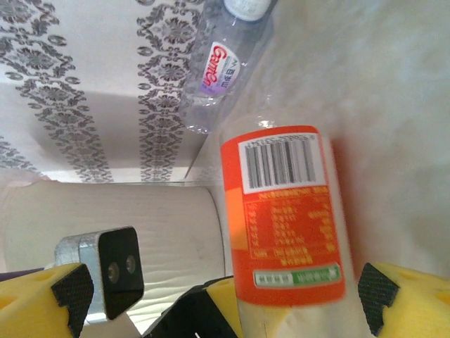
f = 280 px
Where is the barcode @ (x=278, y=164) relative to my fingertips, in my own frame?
2.3 cm right, then 2.2 cm up, then 4.4 cm forward

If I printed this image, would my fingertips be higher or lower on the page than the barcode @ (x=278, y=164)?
lower

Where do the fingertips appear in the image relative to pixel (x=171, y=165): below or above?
below

